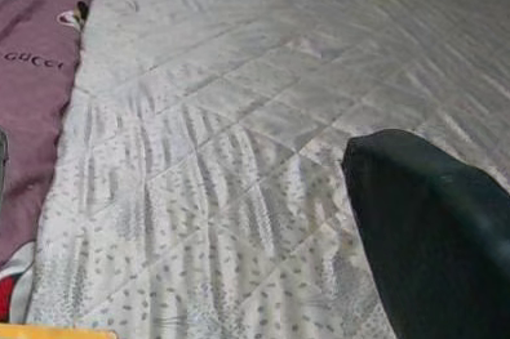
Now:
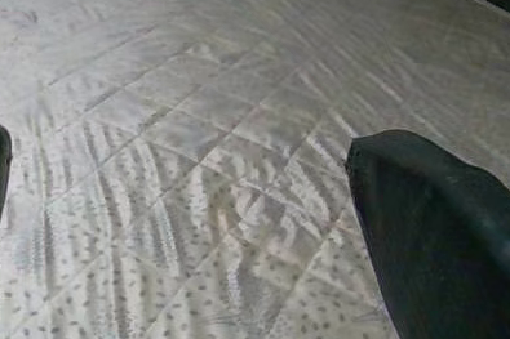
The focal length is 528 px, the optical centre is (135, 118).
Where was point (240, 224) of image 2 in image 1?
[338, 215]
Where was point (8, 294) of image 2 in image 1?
[110, 257]
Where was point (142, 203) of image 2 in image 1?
[239, 185]
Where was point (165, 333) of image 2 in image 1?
[259, 309]
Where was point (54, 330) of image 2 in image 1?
[152, 294]
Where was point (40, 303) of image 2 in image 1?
[139, 268]
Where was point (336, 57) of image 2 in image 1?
[447, 57]
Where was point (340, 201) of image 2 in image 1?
hidden
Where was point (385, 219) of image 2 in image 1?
on the gripper
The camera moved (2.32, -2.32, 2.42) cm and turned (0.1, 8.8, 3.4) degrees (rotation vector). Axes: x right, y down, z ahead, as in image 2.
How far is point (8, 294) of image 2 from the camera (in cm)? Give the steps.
Match in image 1: (110, 257)
Lens distortion: small
With the camera's turn undone = (110, 257) rotated by (-0.1, -8.8, -3.4) degrees = (36, 264)
Shift in y = 264 - 294 = -30 px
Pixels from centre = 264 - 118 = 146 px
Depth = (focal length · move down - pixels from centre · move ahead) / shift = (528 · (-2.32) - 146 · 2.42) / (-30) = (-1224.96 - 353.32) / (-30) = -1578.28 / (-30) = 52.6 cm
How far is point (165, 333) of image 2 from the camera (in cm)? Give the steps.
Match in image 1: (259, 309)
Lens distortion: small
With the camera's turn undone = (259, 309) rotated by (-0.1, -8.8, -3.4) degrees = (187, 300)
Shift in y = 300 - 333 = -33 px
Pixels from centre = 300 - 118 = 182 px
Depth = (focal length · move down - pixels from centre · move ahead) / shift = (528 · (-2.32) - 182 · 2.42) / (-33) = (-1224.96 - 440.44) / (-33) = -1665.4 / (-33) = 50.5 cm
